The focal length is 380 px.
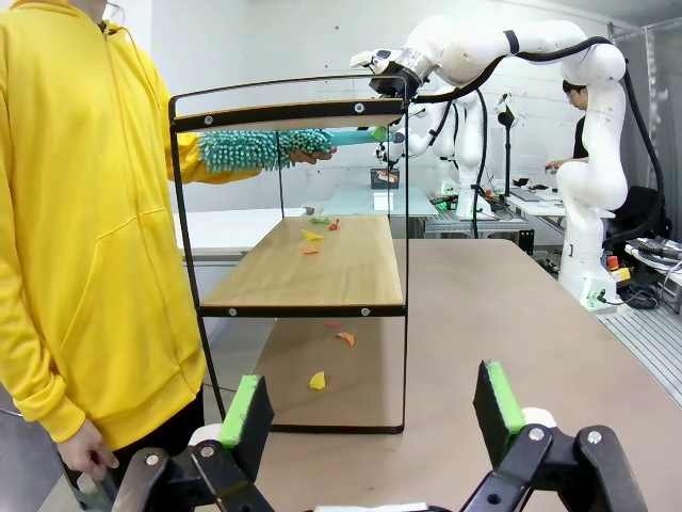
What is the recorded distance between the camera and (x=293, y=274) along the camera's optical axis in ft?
1.394

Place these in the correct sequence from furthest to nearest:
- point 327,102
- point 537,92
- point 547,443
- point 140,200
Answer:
point 537,92 → point 140,200 → point 327,102 → point 547,443

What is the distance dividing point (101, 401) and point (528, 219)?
214.6 cm

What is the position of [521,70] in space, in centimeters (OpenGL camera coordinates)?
(167.7, 199.1, -311.6)

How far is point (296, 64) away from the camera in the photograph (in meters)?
3.203

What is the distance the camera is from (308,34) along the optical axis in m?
3.099

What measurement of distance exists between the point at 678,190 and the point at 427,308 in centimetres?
375.6

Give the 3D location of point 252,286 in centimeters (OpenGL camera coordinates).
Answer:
(-10.3, -1.1, -39.8)

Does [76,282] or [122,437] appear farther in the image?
[122,437]

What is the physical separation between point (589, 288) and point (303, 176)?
3059 mm

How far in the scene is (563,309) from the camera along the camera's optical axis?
64.7 centimetres

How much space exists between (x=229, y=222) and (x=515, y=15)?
3.441m

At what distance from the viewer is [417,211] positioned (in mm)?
2102

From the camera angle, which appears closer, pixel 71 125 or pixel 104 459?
pixel 71 125

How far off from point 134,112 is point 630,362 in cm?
81.2

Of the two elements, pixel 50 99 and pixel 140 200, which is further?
pixel 140 200

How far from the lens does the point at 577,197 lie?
878 millimetres

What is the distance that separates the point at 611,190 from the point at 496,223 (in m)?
1.186

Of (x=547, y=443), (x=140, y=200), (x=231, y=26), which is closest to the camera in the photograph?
(x=547, y=443)

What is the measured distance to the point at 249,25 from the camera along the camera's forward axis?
119.80 inches

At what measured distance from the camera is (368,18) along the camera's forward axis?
9.936ft

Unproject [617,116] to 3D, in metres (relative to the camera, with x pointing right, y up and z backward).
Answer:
(0.684, 0.405, -0.752)

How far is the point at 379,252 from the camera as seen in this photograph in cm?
48.8
